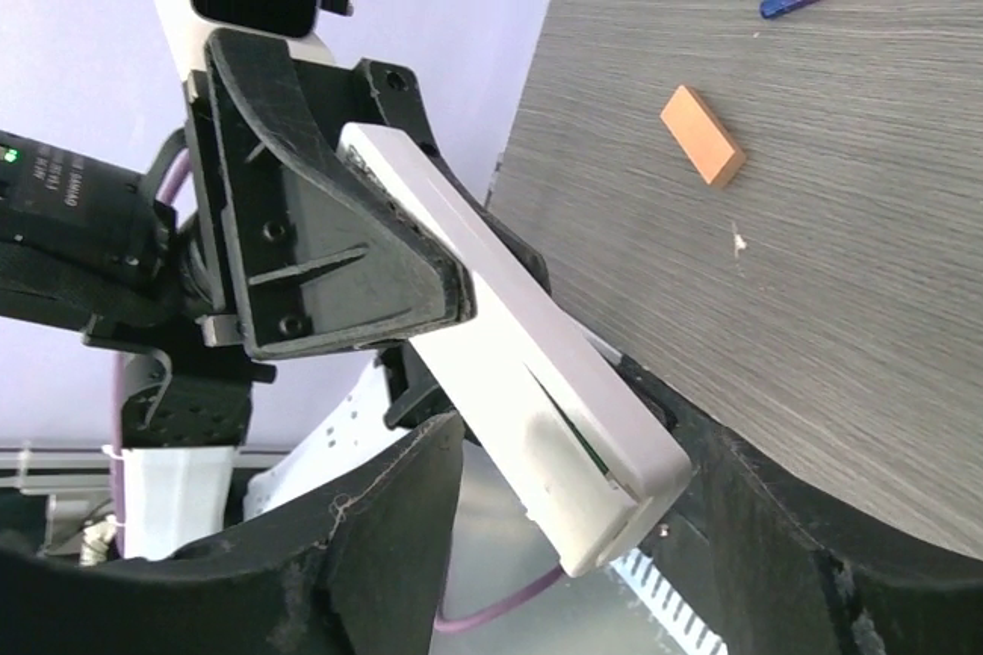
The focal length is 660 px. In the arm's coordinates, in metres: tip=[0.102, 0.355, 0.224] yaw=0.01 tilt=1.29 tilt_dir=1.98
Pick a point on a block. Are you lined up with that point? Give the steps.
Block: at (710, 147)
Spot straight below the gripper: (578, 439)
Offset right in the image ≈ -0.124 m, after correcting for the viewing angle (in raw pixels, the point is right of the landing spot)
Offset up in the image ≈ 0.197 m
Image right, in the arm's axes = (cos(yaw), sin(yaw)) = (cos(0.01), sin(0.01)) = (1.000, 0.010)
Image up, in the arm's axes = (-sin(yaw), cos(yaw)) = (-0.010, 1.000)
Move = offset right · image right + offset up · image up = -0.124 · (1.000, 0.010) + 0.197 · (-0.010, 1.000) = (-0.126, 0.196) m
Goal = tip + move = (0.102, 0.355) + (-0.126, 0.196) = (-0.024, 0.551) m
Distance to move = √((-0.126)² + 0.196²) = 0.233 m
Lined up (within 0.02 m)? 0.233 ≥ 0.02, so no
